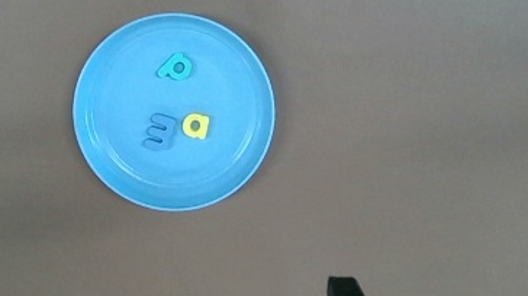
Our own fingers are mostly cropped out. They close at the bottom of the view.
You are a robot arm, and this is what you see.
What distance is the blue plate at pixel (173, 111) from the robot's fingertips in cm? 40.6 centimeters
